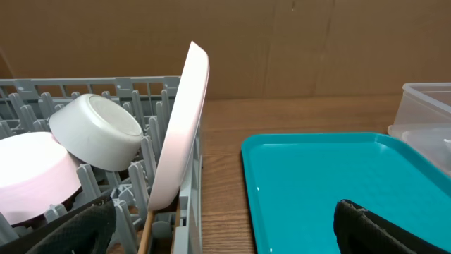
Question: Sideways, where's the pale pink bowl @ 39,182 compared to the fingertips? A rough figure will do.
Answer: Just about 19 cm left.

Question: Compared with the jaws, is the tray @ 309,170 on the left or the right?
Answer: My answer: right.

Question: Quick check: fingertips to the tray @ 309,170, along the approach axis, how far? A rough figure will do.
Answer: About 23 cm, forward only.

Question: Teleop check — nudging the hand 16 cm forward, would it still be short of the pale pink bowl @ 39,182?
Answer: no

